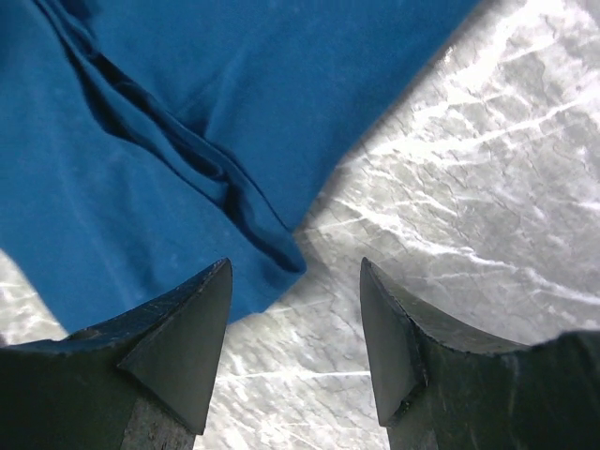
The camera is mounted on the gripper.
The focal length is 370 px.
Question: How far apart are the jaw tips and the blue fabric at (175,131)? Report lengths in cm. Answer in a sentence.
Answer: It's 8.8 cm.

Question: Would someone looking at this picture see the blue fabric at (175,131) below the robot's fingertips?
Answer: No.

